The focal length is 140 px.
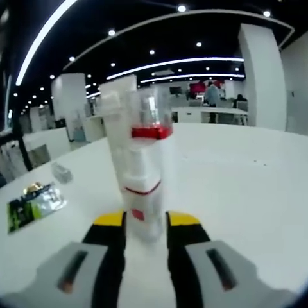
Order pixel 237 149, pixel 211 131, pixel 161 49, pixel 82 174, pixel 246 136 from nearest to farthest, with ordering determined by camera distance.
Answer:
pixel 82 174 → pixel 237 149 → pixel 246 136 → pixel 211 131 → pixel 161 49

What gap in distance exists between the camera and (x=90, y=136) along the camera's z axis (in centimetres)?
350.8

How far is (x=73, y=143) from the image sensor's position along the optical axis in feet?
12.273

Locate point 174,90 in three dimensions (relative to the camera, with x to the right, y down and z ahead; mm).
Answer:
(888, -2598, 5074)

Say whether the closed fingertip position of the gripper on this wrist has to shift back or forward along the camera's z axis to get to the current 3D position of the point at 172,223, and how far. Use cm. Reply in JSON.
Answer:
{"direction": "back", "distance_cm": 4.1}

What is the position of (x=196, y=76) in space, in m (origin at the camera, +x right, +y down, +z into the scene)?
(1.756, -3.126, 4.634)

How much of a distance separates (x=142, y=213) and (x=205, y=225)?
0.098 metres

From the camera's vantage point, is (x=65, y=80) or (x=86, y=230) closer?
(x=86, y=230)

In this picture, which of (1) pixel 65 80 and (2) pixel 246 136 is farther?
(1) pixel 65 80

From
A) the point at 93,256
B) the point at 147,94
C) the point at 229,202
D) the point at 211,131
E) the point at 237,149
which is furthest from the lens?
the point at 211,131

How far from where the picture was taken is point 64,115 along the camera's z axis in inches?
141.91

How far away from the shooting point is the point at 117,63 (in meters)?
3.942

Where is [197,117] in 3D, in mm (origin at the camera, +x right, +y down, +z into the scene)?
(704, -583, 2007)

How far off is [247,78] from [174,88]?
354.3 cm

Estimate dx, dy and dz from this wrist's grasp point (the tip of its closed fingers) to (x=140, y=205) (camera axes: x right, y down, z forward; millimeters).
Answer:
(-15, -7, -12)

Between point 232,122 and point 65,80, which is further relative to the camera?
point 65,80

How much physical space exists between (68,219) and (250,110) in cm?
291.2

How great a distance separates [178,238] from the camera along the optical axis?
6.9 cm

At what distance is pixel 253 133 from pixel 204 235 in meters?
0.738

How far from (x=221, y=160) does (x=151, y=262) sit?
1.004ft

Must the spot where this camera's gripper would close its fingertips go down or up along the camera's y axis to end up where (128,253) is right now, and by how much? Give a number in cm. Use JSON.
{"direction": "down", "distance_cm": 6.5}

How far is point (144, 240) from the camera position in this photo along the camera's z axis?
0.144 metres

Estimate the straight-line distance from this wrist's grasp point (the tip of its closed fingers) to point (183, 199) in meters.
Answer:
0.100

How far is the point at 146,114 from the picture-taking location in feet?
0.398

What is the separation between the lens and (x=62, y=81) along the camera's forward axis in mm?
3234

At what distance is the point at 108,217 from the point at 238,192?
0.731 ft

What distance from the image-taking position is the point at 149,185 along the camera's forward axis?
4.27 inches
